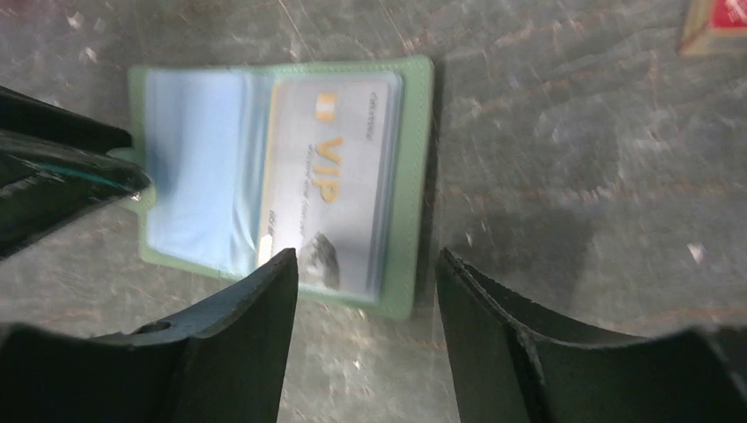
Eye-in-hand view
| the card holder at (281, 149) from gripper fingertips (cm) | 6.1 |
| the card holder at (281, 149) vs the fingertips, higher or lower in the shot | higher |
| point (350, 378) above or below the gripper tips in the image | below |
